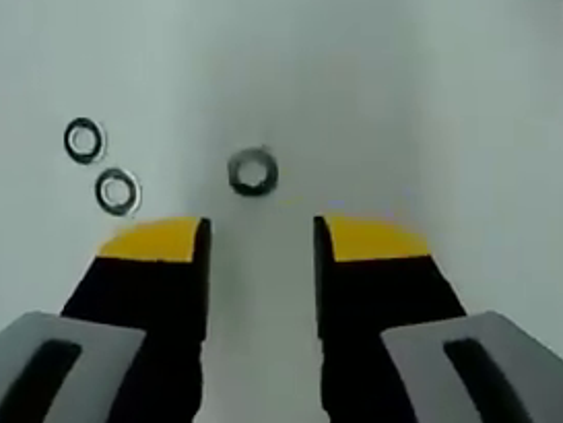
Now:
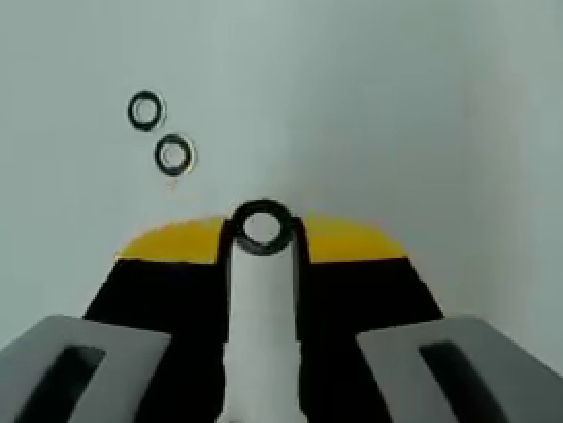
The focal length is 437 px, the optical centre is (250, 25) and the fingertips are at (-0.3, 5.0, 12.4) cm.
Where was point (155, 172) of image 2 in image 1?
[96, 209]
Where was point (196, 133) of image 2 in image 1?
[141, 169]
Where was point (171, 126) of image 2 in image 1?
[112, 159]
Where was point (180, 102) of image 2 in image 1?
[120, 131]
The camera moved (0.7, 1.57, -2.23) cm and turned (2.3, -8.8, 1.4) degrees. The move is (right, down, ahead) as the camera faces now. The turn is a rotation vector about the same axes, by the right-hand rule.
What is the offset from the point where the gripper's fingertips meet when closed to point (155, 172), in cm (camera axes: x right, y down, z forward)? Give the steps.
Match in image 1: (96, 209)
Lens distortion: too large to triangulate
Depth ≈ 18.9 cm
Right of the camera ≈ -4.4 cm
Down from the camera ≈ 6.7 cm
Offset = (right, down, depth) − fingertips = (-4.4, 6.7, 18.9) − (-0.3, 5.0, 12.4) = (-4.1, 1.7, 6.5) cm
If I closed now, would that point be between the fingertips? no
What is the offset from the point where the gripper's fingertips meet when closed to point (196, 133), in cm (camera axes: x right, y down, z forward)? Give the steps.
Match in image 1: (141, 169)
Lens distortion: too large to triangulate
Depth ≈ 19.0 cm
Right of the camera = (x − centre x) × depth ÷ focal length = (196 − 250) × 19.0 ÷ 437 = -2.3 cm
Down from the camera = (y − centre y) × depth ÷ focal length = (133 − 25) × 19.0 ÷ 437 = 4.7 cm
Offset = (right, down, depth) − fingertips = (-2.3, 4.7, 19.0) − (-0.3, 5.0, 12.4) = (-2.0, -0.3, 6.6) cm
If I closed now, would that point be between the fingertips? no
